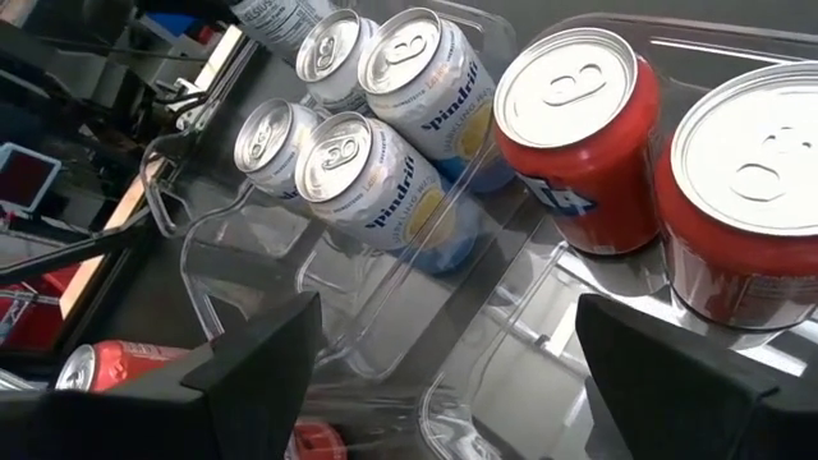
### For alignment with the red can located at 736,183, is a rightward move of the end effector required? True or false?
True.

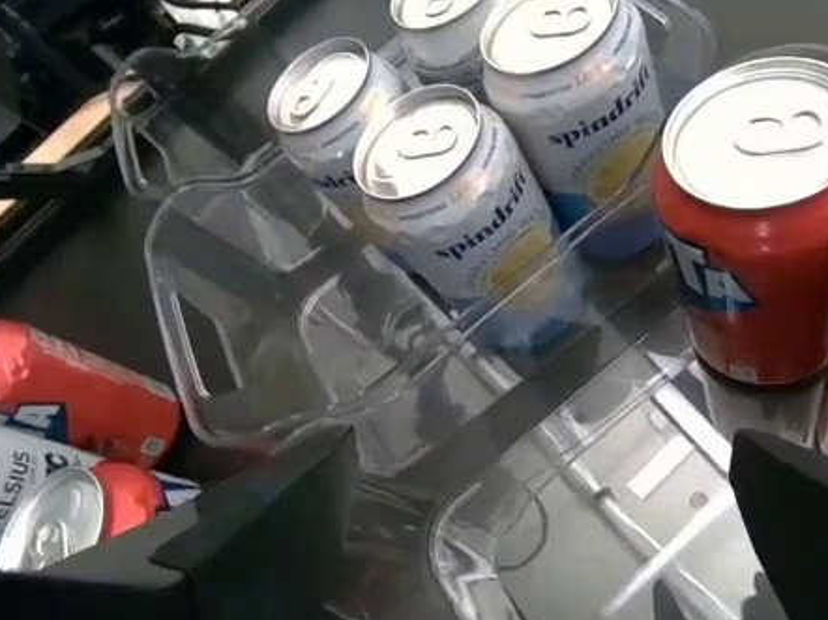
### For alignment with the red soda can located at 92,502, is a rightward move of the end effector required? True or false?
False.

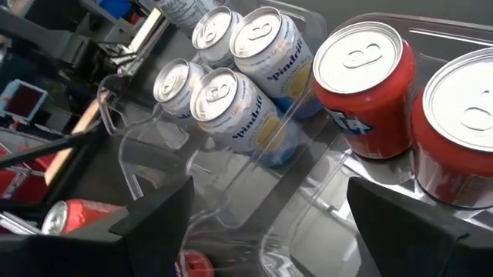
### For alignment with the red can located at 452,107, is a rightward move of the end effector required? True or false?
True.

